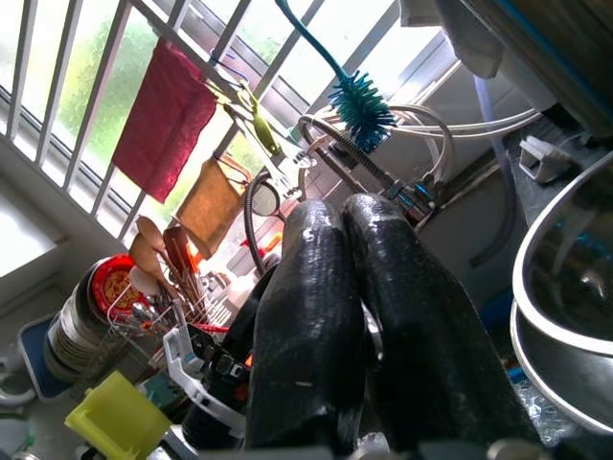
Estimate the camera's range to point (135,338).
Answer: about 88.5 centimetres
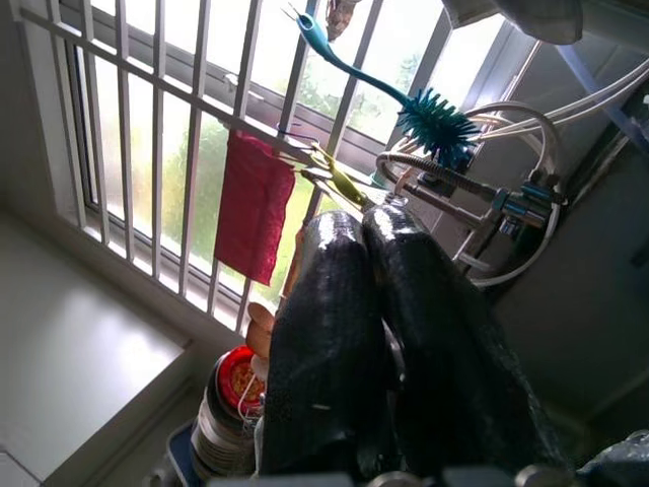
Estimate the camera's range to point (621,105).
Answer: about 43.6 centimetres
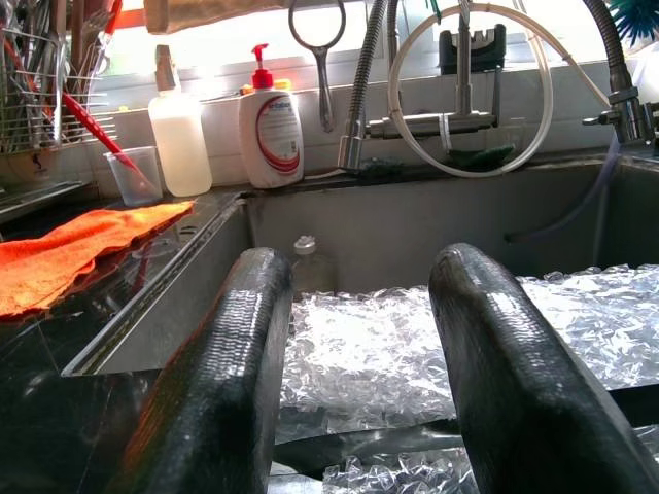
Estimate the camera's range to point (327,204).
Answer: about 59.0 centimetres
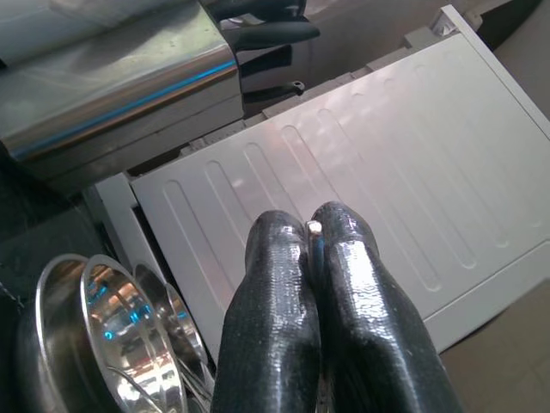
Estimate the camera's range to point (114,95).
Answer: about 31.2 centimetres
